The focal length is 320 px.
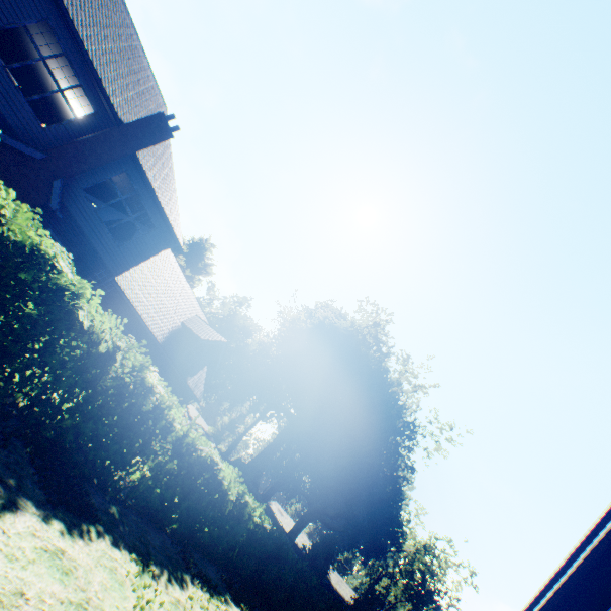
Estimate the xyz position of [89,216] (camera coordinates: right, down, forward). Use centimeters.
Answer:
(-912, -375, 1346)

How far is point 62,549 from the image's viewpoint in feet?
14.8

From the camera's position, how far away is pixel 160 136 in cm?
1367

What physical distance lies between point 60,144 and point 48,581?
542 inches

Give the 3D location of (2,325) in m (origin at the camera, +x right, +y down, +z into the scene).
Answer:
(-4.69, 0.31, 4.93)

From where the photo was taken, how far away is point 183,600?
23.8 feet

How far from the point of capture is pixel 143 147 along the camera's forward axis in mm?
13403

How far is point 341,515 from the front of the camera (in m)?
51.0

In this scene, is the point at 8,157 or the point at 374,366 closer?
the point at 8,157

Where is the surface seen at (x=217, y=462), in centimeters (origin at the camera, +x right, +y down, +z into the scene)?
(-267, 476, 983)

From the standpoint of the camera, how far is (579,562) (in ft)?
14.9

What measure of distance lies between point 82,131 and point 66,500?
12925 mm

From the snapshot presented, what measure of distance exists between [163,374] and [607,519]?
19.3 m

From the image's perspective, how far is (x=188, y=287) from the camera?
926 inches

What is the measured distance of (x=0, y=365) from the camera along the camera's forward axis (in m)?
5.01

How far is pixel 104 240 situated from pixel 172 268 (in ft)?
23.5

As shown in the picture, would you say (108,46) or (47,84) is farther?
(47,84)

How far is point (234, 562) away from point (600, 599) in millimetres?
13216

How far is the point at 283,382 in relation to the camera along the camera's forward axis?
4799 cm

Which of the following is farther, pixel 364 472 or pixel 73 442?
pixel 364 472

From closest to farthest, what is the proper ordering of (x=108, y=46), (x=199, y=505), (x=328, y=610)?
(x=199, y=505)
(x=108, y=46)
(x=328, y=610)

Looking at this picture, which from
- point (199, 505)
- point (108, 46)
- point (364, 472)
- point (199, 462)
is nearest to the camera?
point (199, 462)

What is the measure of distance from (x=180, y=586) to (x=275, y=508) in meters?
65.1
